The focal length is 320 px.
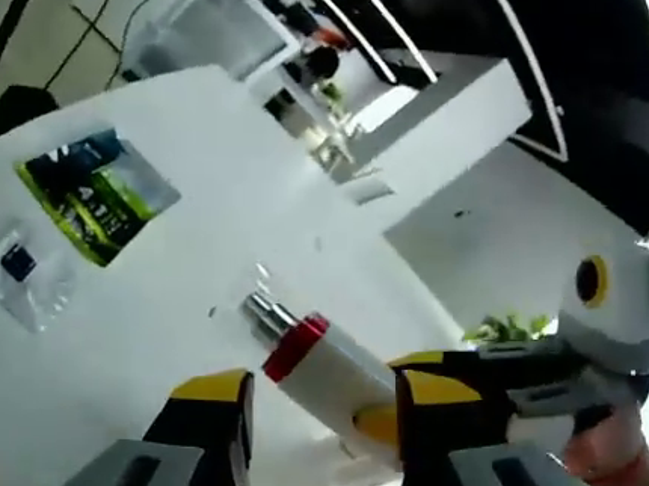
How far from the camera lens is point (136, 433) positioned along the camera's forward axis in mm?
146

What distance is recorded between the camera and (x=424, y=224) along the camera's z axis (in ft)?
12.457

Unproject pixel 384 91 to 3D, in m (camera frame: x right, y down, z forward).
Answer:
(1.055, -2.684, 5.172)

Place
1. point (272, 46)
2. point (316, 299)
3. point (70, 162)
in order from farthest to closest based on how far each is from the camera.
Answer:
point (272, 46) > point (316, 299) > point (70, 162)

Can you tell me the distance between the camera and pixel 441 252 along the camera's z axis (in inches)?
134.70

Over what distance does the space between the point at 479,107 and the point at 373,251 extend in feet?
8.389

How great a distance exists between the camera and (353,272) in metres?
0.702

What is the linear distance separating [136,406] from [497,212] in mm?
3725

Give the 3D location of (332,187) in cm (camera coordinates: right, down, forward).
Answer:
(2.9, -19.2, 110.6)

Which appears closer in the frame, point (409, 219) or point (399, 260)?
point (399, 260)

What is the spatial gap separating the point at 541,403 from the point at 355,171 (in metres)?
2.985

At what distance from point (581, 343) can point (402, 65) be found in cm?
585.7

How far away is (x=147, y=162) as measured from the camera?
1.037 ft

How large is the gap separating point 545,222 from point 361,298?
3.082 m

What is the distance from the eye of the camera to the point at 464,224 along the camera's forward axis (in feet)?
11.284

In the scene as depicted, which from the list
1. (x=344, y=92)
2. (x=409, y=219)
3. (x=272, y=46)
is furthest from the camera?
(x=344, y=92)

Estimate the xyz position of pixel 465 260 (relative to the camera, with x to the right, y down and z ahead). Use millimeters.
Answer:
(1492, 193, 3167)

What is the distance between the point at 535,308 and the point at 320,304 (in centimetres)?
272.1

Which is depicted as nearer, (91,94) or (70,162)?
(70,162)

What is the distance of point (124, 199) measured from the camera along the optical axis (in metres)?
0.256

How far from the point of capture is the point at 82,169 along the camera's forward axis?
0.223 m

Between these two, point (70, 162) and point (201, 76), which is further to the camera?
point (201, 76)

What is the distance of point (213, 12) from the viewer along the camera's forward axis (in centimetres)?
82.6
